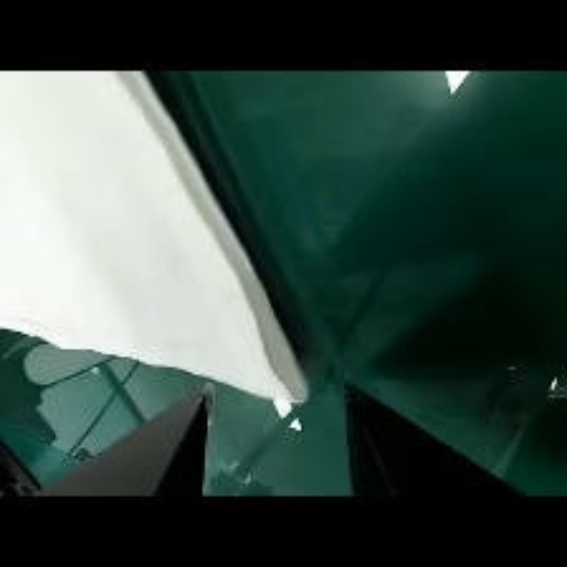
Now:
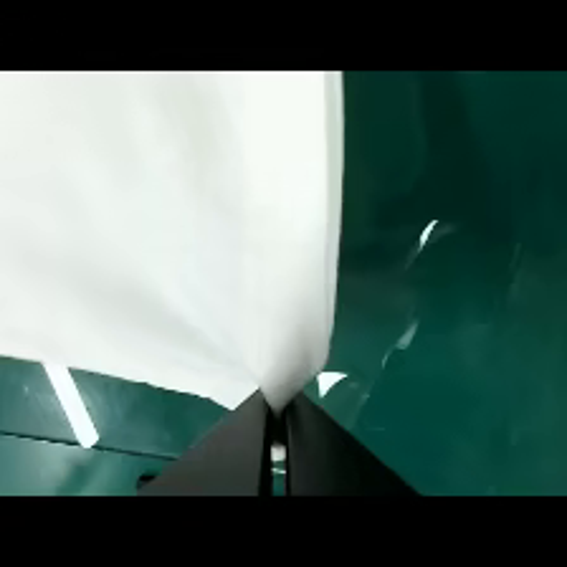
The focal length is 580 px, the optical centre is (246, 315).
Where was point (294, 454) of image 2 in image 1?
on the gripper
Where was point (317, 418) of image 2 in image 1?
on the gripper
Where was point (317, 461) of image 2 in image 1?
on the gripper
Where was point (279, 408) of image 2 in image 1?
on the gripper
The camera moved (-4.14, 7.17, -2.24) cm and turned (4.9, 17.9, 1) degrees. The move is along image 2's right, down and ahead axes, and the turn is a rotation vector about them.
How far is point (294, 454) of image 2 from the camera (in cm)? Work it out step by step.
Same point in image 1: it moves with the camera, so can't triangulate
Depth by eye ≈ 12.9 cm
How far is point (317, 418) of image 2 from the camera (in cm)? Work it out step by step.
Same point in image 1: it moves with the camera, so can't triangulate
Depth by eye ≈ 14.1 cm
